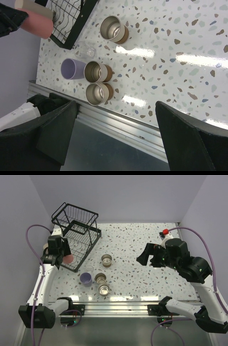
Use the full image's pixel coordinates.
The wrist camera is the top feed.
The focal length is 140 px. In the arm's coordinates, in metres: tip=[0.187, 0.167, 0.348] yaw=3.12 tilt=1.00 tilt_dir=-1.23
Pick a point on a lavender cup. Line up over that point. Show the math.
Lavender cup: pixel (70, 68)
Spot straight below the gripper: (167, 95)
Gap right in the image ~ -0.344 m
Gap up in the image ~ 0.100 m
Image right, in the arm's axes = (cos(yaw), sin(yaw)) = (cos(3.12), sin(3.12)) = (-1.000, 0.022)
Image up, in the arm's axes = (-sin(yaw), cos(yaw)) = (-0.022, -1.000)
Move = gap right * image right + gap up * image up = -0.344 * (-1.000, 0.022) + 0.100 * (-0.022, -1.000) = (0.342, -0.108) m
New position = tip + move = (0.187, 0.167) + (0.342, -0.108) = (0.529, 0.059) m
Distance to move = sqrt(0.342**2 + (-0.108)**2) = 0.359 m
Already lined up (within 0.02 m)? 0.359 >= 0.02, so no
